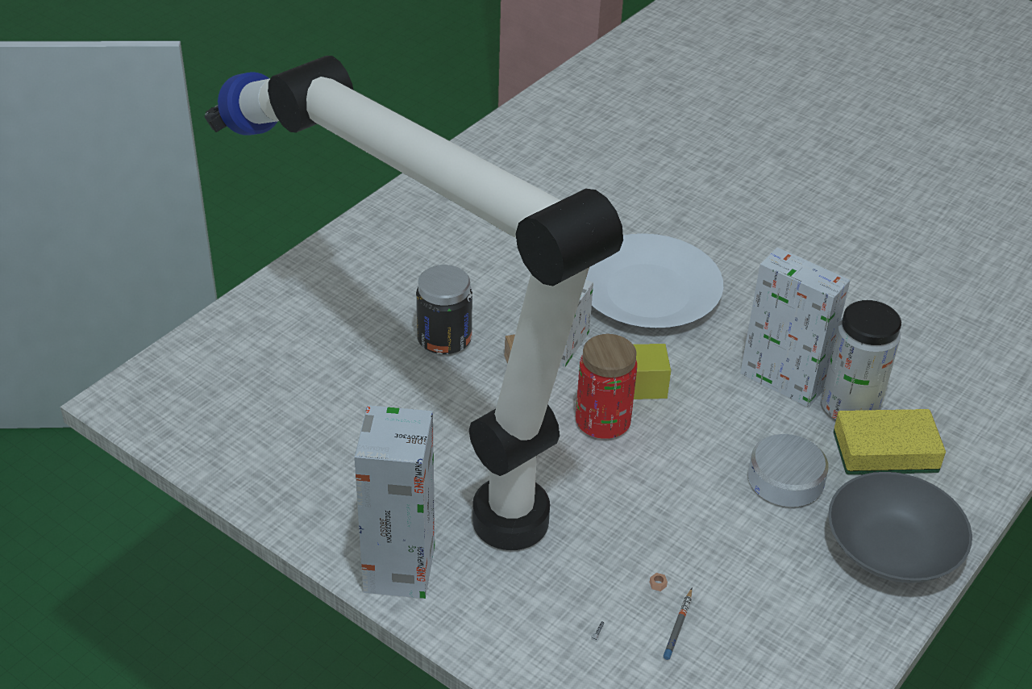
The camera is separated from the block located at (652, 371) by 1.69 metres.
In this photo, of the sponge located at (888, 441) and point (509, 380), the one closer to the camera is point (509, 380).
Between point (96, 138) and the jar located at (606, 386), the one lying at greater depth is point (96, 138).
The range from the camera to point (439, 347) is 1.75 metres.
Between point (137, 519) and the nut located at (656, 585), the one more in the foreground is the nut located at (656, 585).
